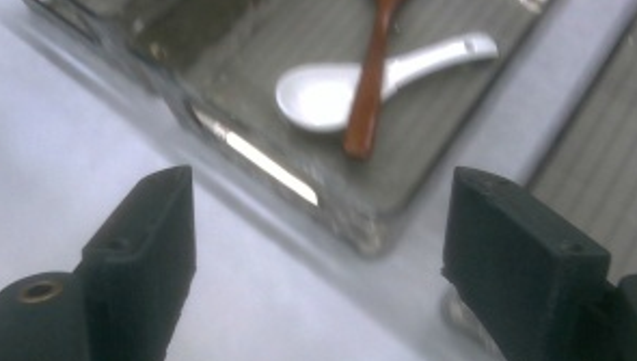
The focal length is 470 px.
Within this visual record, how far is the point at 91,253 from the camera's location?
0.216 ft

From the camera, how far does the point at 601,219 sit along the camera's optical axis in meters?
0.249

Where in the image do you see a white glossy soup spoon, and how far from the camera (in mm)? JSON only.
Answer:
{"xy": [329, 94], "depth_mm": 264}

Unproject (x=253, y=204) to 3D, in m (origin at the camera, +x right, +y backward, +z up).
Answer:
(-0.037, -0.262, -0.013)

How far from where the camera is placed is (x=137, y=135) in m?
0.283

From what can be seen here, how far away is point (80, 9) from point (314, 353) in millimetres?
208

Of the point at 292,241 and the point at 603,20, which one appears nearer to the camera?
the point at 292,241

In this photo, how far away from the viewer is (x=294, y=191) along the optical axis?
23.6cm

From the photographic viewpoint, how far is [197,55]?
298 millimetres

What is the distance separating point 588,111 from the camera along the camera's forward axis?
0.273 meters

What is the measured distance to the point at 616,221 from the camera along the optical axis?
0.249m

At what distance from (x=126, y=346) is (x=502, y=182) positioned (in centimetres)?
7.3

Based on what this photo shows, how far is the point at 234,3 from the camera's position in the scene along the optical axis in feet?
0.987

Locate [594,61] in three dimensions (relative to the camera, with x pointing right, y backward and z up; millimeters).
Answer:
(161, -286, 70)

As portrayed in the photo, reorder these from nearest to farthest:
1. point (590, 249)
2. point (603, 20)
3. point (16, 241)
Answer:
point (590, 249) → point (16, 241) → point (603, 20)

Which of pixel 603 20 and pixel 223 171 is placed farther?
pixel 603 20

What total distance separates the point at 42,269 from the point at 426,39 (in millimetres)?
265

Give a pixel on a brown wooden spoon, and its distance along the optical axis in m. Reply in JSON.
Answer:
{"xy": [383, 27], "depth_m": 0.279}
